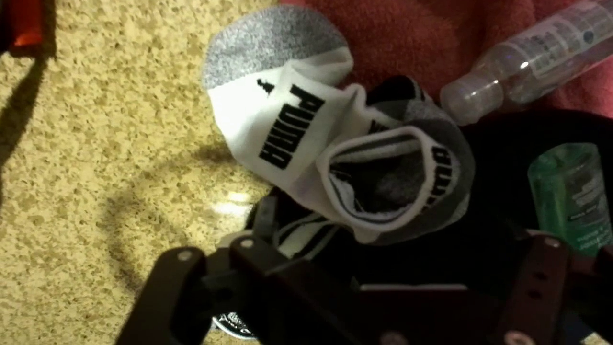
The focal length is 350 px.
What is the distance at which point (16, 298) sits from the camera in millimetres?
271

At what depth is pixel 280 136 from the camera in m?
0.196

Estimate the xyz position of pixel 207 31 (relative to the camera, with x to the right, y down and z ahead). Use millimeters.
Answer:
(-58, -80, 199)

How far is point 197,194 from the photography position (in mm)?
240

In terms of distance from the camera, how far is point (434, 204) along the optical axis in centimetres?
16.3

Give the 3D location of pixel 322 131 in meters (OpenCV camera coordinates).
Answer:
(0.007, -0.023, 0.188)

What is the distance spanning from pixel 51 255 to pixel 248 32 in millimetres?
217

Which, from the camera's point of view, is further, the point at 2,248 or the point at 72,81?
the point at 2,248

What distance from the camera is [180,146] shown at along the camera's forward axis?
22.6cm

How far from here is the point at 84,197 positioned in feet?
0.781

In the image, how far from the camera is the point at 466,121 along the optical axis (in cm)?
18.2

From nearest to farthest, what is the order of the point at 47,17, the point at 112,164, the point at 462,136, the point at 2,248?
the point at 462,136
the point at 47,17
the point at 112,164
the point at 2,248

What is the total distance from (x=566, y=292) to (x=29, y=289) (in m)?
0.335

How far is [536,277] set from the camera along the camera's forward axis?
0.091m

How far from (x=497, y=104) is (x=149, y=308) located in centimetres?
17.5

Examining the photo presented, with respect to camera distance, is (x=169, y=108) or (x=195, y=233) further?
(x=195, y=233)

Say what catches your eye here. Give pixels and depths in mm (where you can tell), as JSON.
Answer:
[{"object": "limp white sock", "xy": [279, 117], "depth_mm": 193}, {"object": "darker socks", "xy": [450, 201], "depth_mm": 165}, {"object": "worktop", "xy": [120, 115], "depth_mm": 216}, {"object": "pink cloth", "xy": [402, 38], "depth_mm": 197}, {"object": "clear bottle", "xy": [541, 62]}]

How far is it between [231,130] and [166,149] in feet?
0.162
